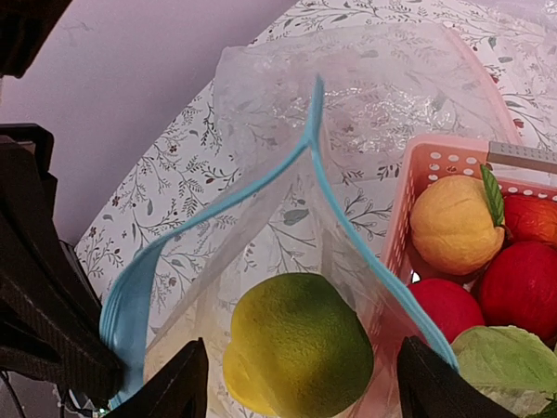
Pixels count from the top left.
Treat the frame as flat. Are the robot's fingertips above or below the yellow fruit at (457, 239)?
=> below
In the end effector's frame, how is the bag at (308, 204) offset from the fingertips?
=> right: 10mm; down: 61mm; forward: 226mm
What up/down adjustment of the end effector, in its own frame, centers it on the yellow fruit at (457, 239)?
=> down: 26mm
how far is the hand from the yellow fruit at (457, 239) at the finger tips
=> about 152mm
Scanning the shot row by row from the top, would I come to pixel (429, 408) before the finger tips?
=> no
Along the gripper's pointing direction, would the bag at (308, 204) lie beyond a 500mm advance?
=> no
